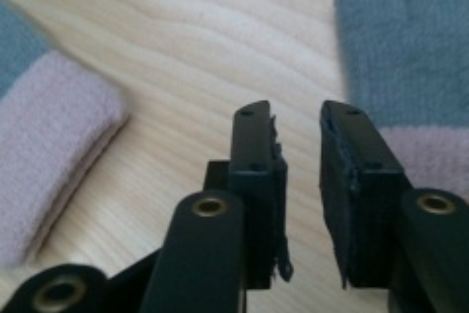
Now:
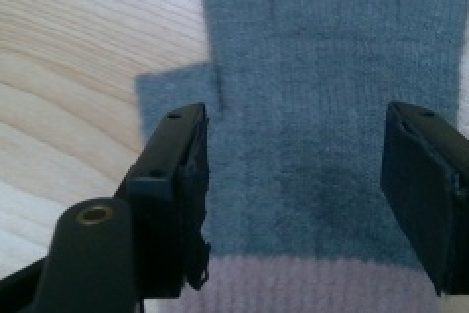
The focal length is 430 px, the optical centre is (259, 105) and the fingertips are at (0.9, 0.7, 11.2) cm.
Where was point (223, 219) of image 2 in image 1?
[416, 100]
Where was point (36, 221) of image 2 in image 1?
[235, 103]
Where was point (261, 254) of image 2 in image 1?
[453, 125]
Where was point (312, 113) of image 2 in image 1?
out of view
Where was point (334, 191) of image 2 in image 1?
out of view
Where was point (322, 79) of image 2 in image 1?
out of view
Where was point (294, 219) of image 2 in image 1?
out of view
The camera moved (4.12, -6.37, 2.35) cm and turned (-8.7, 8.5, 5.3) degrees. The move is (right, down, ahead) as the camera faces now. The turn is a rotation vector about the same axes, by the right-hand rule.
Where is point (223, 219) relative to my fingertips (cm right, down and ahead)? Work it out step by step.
Same point in image 1: (416, 100)
Lens distortion: small
Without the rotation = (416, 100) rotated by (8.7, -8.5, -5.3) degrees = (345, 24)
Disparity in y = 24 - 219 = -195 px
Pixels from centre = 24 - 105 = -81 px
Depth = (focal length * move down - pixels from centre * move ahead) / disparity = (430 * (-6.37) - (-81) * 2.35) / (-195) = (-2739.1 - (-190.35)) / (-195) = -2548.75 / (-195) = 13.1 cm
Right of the camera = (x - centre x) * depth / focal length = (223 - 259) * 13.1 / 430 = -1.1 cm
Down from the camera = (y - centre y) * depth / focal length = (219 - 105) * 13.1 / 430 = 3.5 cm
From the fingertips = (right, down, depth) - fingertips = (-1.1, 3.5, 13.1) - (0.9, 0.7, 11.2) = (-2.0, 2.8, 1.9) cm
Between the fingers? no
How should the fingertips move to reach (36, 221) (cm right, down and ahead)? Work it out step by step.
Same point in image 1: (235, 103)
Lens distortion: small
Without the rotation = (235, 103) rotated by (8.7, -8.5, -5.3) degrees = (166, 42)
Disparity in y = 42 - 221 = -179 px
Pixels from centre = 42 - 105 = -63 px
Depth = (focal length * move down - pixels from centre * move ahead) / disparity = (430 * (-6.37) - (-63) * 2.35) / (-179) = (-2739.1 - (-148.05)) / (-179) = -2591.05 / (-179) = 14.5 cm
Right of the camera = (x - centre x) * depth / focal length = (36 - 259) * 14.5 / 430 = -7.5 cm
Down from the camera = (y - centre y) * depth / focal length = (221 - 105) * 14.5 / 430 = 3.9 cm
From the fingertips = (right, down, depth) - fingertips = (-7.5, 3.9, 14.5) - (0.9, 0.7, 11.2) = (-8.4, 3.2, 3.3) cm
Between the fingers? no
